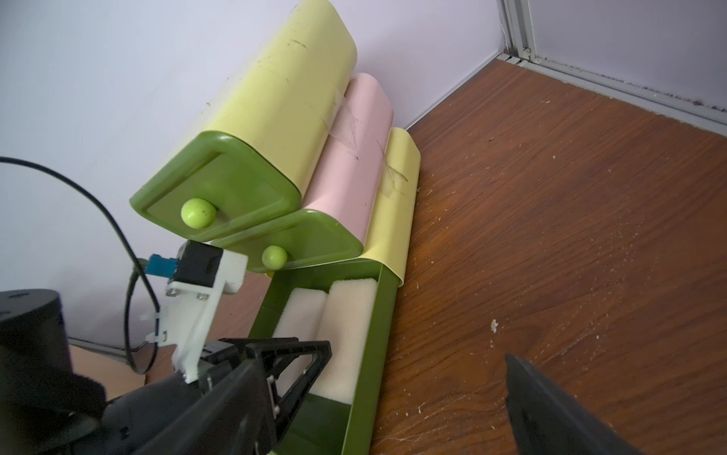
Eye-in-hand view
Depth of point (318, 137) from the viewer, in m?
0.230 m
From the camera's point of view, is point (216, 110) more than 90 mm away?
yep
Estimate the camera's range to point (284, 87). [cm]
21.0 cm
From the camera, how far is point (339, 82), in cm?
27.5 cm
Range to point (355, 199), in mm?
249 mm
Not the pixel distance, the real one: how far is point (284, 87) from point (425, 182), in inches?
9.4 in
